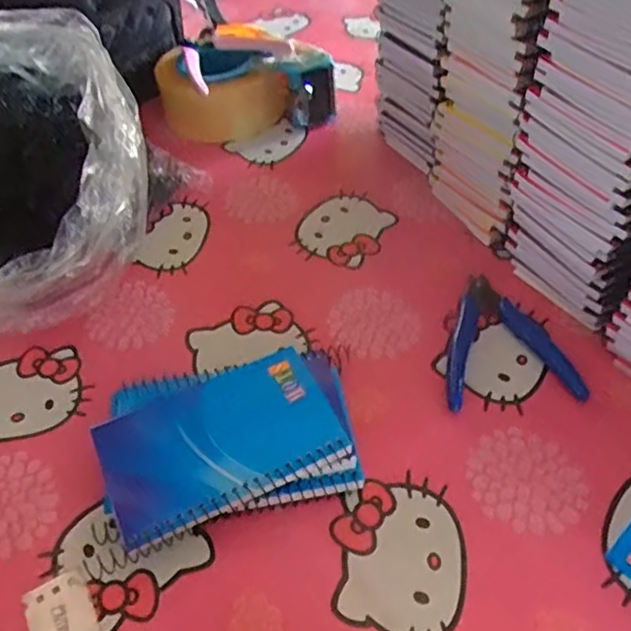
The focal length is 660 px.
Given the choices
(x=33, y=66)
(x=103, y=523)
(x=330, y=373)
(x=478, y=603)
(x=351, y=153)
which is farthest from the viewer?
(x=351, y=153)

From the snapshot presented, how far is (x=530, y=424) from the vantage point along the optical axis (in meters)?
0.404

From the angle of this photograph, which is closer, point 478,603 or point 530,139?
point 478,603

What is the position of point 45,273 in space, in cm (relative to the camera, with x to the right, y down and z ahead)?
(-16.5, -2.6, 40.5)

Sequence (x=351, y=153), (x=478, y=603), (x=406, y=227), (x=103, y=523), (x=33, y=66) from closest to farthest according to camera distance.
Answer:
(x=478, y=603)
(x=103, y=523)
(x=33, y=66)
(x=406, y=227)
(x=351, y=153)

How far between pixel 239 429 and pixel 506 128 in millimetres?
276

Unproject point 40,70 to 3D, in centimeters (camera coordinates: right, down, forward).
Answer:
(-19.9, -17.7, 47.8)

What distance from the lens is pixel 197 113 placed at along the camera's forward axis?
60.1 centimetres

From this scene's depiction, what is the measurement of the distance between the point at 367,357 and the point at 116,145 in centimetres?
21.0

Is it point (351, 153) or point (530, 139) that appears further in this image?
point (351, 153)

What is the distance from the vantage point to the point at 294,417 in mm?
384

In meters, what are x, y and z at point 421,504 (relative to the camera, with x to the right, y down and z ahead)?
(0.060, 0.106, 0.372)

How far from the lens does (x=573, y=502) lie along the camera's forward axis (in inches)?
14.46

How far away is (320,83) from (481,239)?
0.711 ft

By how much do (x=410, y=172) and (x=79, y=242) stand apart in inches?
11.99

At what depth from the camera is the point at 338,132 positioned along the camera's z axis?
0.637 metres

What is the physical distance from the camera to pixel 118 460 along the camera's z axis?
38.6 cm

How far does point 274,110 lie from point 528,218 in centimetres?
27.9

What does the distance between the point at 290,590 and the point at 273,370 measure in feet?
0.411

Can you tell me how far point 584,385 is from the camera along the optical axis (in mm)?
417

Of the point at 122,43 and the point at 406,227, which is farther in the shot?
the point at 122,43

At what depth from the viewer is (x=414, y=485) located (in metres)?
0.378

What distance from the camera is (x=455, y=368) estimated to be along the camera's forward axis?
42.9cm
